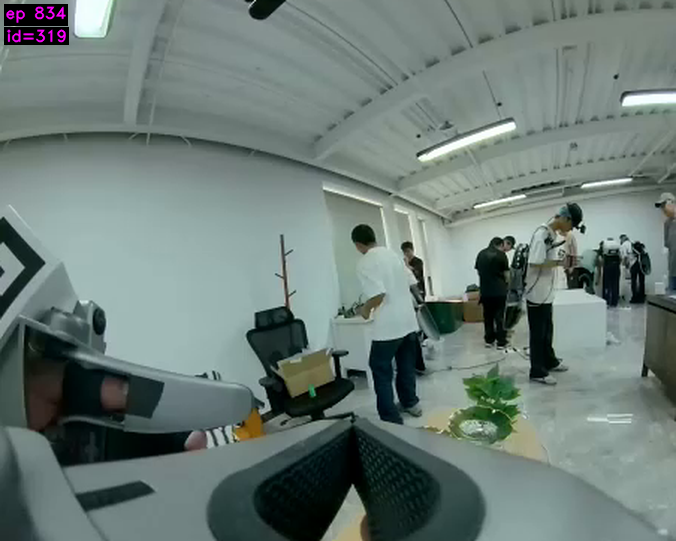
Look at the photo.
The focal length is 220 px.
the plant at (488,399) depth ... 0.59m
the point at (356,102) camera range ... 2.04m
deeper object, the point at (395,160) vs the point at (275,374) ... The point at (395,160)
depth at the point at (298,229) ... 2.53m
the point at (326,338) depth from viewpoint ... 2.45m
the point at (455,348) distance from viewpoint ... 2.90m
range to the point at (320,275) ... 2.60m
